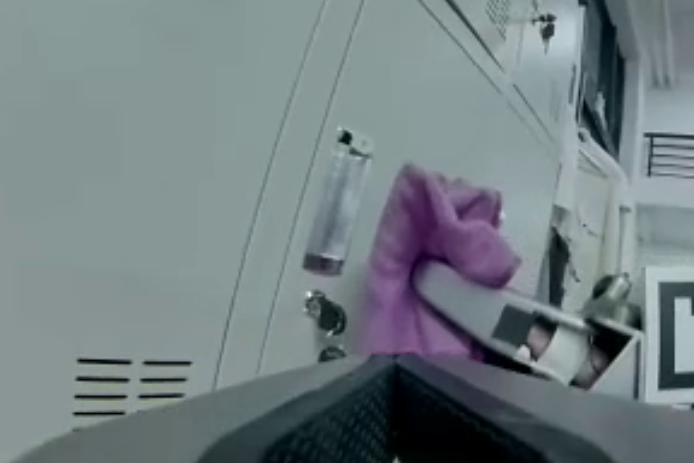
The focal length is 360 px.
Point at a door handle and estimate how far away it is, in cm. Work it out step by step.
Pixel: (336, 201)
Opposite edges: (320, 274), (356, 136)
Apparent size = √((356 - 320)² + (274 - 136)²) = 143 px
Actual size ≈ 10.8 cm
Distance from the camera = focal length · actual size / apparent size = 360 · 10.8 / 143 = 27.2 cm
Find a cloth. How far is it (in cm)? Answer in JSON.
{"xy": [401, 251], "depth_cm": 21.2}
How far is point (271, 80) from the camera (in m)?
0.218
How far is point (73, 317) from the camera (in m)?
0.140
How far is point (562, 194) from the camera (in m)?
1.347
